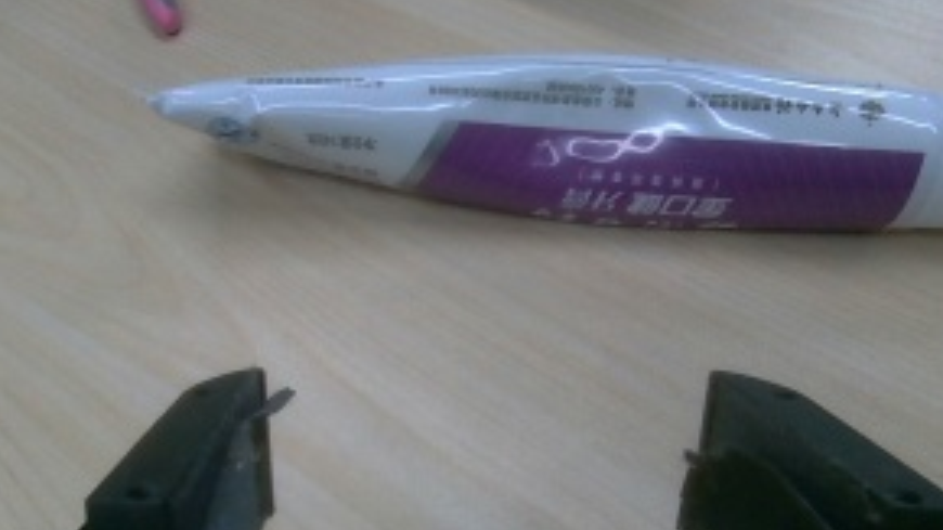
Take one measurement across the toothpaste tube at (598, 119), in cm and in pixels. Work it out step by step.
Physical span ≈ 3.7 cm
Opposite edges: (595, 221), (600, 55)
Span in the image = √((600 - 595)² + (221 - 55)²) = 166 px
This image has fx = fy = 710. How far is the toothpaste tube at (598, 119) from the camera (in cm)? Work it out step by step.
Distance = focal length · physical span / span in the image = 710 · 3.7 / 166 = 15.8 cm
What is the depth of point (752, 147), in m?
0.152
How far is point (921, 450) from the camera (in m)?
0.138
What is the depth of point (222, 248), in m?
0.184
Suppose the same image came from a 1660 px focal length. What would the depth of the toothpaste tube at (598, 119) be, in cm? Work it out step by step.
Distance = focal length · physical span / span in the image = 1660 · 3.7 / 166 = 37.0 cm
